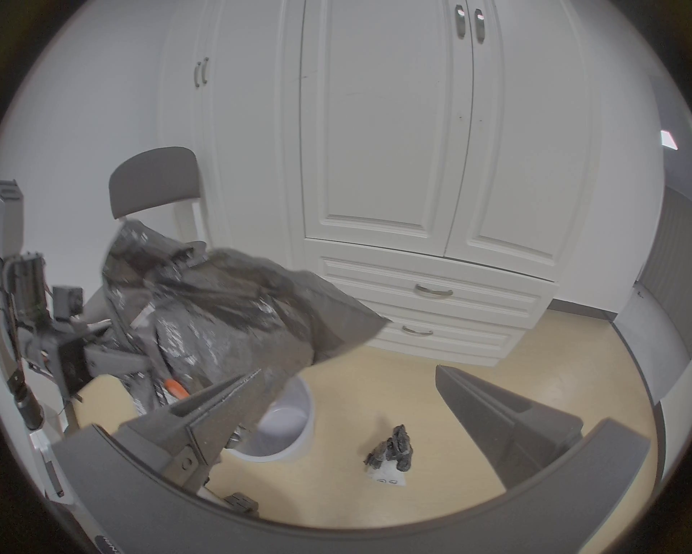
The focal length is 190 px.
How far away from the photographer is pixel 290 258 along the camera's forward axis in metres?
0.613

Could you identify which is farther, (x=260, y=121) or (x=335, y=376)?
(x=335, y=376)

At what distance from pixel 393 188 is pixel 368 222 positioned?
10.9cm

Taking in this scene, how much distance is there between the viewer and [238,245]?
0.658m

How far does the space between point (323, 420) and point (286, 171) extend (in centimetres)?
74.6

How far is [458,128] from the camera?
295 mm

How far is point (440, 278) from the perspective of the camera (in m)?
0.482

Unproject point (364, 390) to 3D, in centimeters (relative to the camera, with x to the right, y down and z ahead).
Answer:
(6.6, 39.0, 59.2)

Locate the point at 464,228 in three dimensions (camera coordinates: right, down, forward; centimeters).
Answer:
(29.3, -12.3, 40.7)

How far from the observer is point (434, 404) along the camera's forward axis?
1.742 ft

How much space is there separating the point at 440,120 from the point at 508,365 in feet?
3.130

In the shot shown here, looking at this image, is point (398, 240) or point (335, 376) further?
point (335, 376)

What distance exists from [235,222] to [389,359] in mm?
781

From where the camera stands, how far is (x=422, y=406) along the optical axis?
529 mm

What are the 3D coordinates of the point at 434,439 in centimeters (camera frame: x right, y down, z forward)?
(27.4, 49.7, 43.1)

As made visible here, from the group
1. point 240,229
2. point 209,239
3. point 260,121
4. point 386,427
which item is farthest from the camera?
point 209,239

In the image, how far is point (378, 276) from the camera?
0.540 m

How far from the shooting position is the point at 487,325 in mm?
514

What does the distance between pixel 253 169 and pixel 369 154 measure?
34.8 cm

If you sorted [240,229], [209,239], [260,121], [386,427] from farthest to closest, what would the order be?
[209,239] > [240,229] > [386,427] > [260,121]

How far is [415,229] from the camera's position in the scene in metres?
0.450

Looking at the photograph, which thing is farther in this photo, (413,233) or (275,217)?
(275,217)

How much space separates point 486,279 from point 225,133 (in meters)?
0.891
